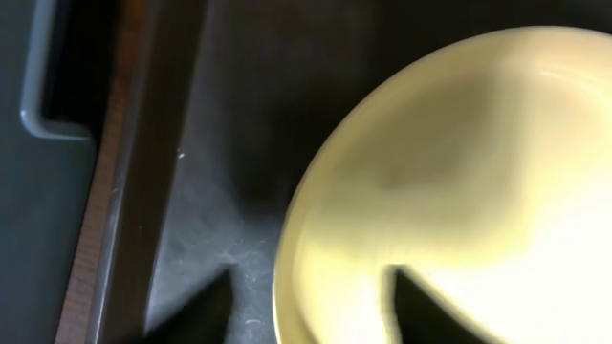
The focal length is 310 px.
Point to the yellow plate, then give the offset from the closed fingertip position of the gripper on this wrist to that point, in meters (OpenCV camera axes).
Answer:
(459, 172), offset (0.055, -0.034, 0.015)

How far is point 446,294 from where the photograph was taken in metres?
0.12

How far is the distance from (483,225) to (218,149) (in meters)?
0.10

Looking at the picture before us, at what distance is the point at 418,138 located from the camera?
10.7cm

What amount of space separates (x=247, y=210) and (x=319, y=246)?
0.109 feet

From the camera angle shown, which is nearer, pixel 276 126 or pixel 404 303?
pixel 404 303

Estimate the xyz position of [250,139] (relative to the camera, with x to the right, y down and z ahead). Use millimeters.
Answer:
(-23, -13, 119)

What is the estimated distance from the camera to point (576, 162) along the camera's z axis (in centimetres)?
11.2

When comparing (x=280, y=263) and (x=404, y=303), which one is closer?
(x=404, y=303)

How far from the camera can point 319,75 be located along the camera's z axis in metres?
0.12

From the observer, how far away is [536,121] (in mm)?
109

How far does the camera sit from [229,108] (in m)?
0.12

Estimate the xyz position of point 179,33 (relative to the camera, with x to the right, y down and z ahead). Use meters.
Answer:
(-0.046, -0.050, 0.110)

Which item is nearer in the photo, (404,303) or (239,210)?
(404,303)

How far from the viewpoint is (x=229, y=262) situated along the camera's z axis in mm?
126

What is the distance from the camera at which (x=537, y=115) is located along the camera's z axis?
0.11 meters

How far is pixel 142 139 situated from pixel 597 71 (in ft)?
0.52

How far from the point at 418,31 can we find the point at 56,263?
0.532ft
